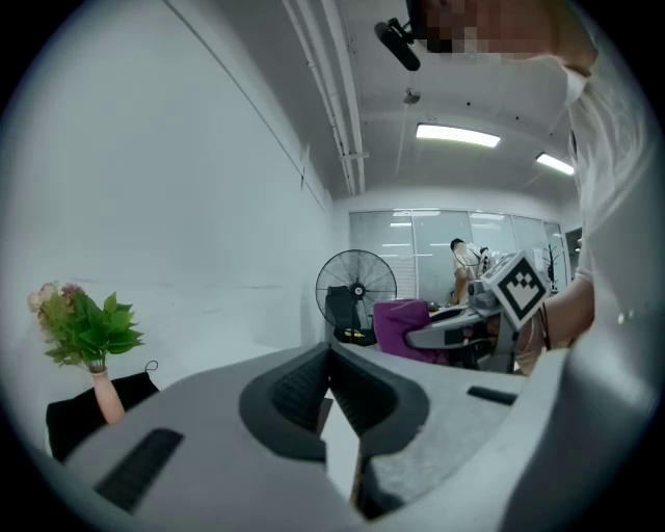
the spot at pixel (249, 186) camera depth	0.76m
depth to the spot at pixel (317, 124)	1.90m
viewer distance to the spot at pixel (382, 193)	2.65m
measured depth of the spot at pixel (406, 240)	2.48m
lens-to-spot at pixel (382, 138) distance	2.33m
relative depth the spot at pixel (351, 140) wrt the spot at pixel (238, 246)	0.99m
